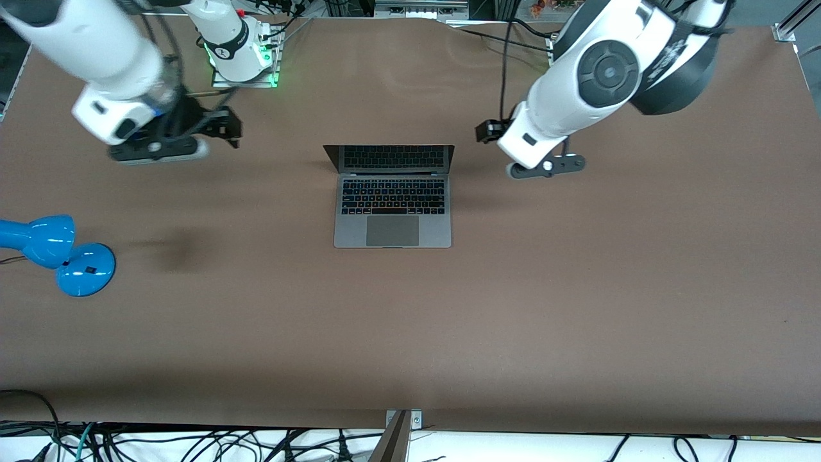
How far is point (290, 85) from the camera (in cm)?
125.6
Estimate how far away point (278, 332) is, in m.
1.023
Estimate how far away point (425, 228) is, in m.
1.102
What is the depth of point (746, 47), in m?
1.308
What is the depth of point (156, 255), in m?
1.085
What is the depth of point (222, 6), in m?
1.047
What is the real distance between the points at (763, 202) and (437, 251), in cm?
90.4
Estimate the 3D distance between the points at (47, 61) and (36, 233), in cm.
79.9
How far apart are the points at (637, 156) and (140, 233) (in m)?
1.371
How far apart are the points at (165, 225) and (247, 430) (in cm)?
57.0
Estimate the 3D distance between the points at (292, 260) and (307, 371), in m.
0.277
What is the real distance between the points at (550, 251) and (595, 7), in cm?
70.3
